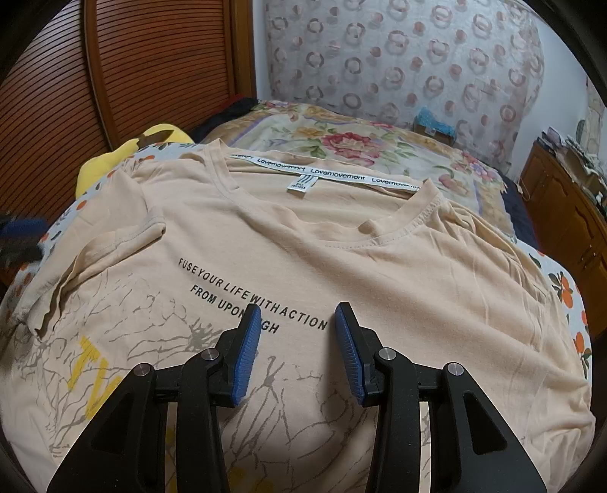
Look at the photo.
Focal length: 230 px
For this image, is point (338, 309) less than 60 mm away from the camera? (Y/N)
N
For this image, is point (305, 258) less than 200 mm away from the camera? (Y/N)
Y
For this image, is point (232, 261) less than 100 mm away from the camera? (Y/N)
N
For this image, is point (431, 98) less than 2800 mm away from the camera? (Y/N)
Y
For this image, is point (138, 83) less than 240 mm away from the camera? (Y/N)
N
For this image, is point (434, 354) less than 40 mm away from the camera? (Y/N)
N
